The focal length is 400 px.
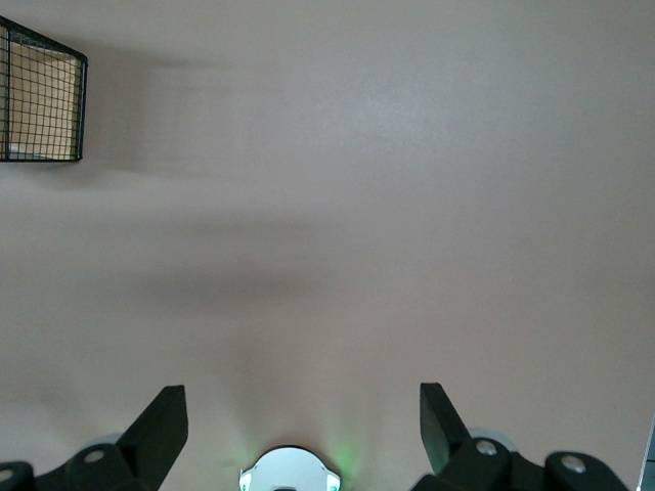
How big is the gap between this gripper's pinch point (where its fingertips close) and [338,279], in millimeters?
499

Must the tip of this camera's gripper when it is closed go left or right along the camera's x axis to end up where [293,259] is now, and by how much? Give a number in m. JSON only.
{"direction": "left", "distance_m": 0.050}

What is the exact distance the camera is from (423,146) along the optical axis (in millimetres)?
616

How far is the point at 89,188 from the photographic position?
2.050 ft

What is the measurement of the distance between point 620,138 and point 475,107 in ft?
0.773

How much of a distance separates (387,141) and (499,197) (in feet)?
0.667

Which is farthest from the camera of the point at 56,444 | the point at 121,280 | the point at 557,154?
the point at 56,444

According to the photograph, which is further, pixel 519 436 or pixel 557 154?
pixel 519 436

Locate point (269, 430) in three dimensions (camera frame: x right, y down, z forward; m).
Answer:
(-0.111, 0.336, 0.724)

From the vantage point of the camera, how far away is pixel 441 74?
0.592 metres

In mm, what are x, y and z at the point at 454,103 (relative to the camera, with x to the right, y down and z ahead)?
(191, -219, 602)

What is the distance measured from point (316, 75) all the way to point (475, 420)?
0.659 m

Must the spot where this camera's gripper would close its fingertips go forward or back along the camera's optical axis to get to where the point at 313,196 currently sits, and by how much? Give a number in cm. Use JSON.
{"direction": "forward", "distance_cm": 46.8}

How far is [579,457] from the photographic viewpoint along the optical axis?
0.312ft

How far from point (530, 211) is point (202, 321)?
0.575 meters

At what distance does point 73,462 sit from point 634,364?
2.833ft

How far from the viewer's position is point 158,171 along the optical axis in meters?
0.621

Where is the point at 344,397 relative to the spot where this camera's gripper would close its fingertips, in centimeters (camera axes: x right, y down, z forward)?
(3.7, 21.1, 54.7)

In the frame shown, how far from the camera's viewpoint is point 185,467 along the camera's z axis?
739 mm

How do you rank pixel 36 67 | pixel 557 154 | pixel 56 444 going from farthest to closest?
pixel 56 444 → pixel 557 154 → pixel 36 67

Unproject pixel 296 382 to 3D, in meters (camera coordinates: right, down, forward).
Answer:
(-0.060, 0.240, 0.703)

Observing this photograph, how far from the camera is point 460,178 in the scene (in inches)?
24.68

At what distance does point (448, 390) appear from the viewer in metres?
0.708

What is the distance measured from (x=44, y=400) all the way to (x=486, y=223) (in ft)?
2.726

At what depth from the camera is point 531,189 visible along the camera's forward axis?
63.0 cm

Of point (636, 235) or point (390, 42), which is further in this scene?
point (636, 235)

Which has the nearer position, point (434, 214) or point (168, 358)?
point (434, 214)
